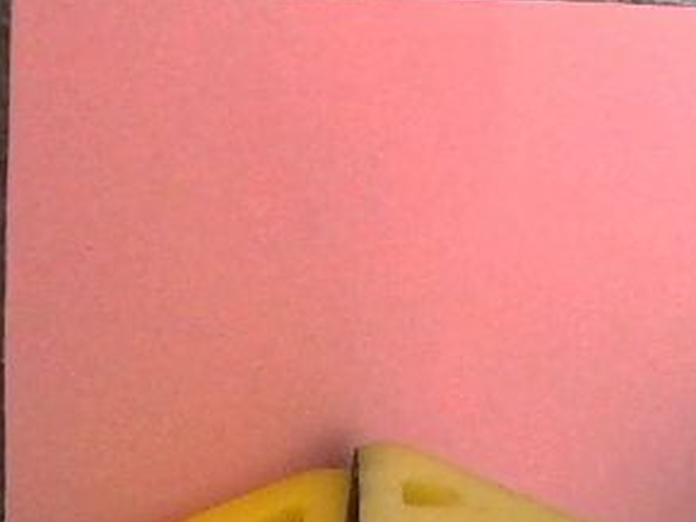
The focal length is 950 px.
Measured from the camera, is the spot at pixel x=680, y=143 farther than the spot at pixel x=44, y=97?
Yes.
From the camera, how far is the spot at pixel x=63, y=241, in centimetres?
The distance from the camera to the spot at pixel x=63, y=241 comes out to 7.4 cm.
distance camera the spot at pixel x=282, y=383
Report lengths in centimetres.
The distance from the camera to the spot at pixel x=282, y=383 comes out to 8.9 cm.
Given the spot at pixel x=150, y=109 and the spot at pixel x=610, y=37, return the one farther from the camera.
Measured from the camera, the farther of the spot at pixel x=150, y=109 and the spot at pixel x=610, y=37 is the spot at pixel x=610, y=37.
